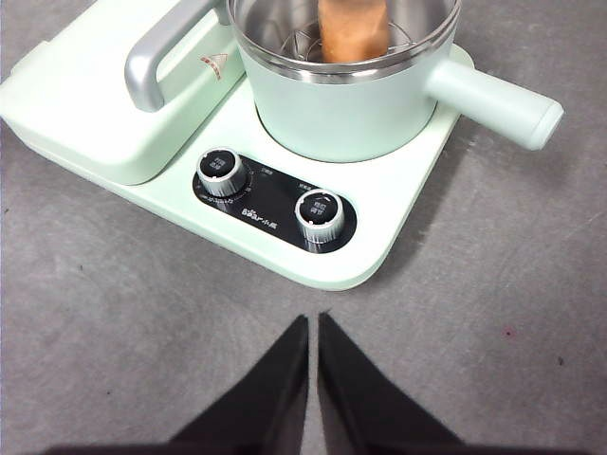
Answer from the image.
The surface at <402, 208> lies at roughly 0.31 m from the camera.
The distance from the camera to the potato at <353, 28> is 0.29 m.
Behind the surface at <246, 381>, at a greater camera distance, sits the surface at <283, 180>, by 0.24 m.
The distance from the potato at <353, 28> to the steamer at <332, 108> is 0.06 m.
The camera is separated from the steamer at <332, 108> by 0.28 m.
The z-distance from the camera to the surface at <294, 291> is 0.34 m.
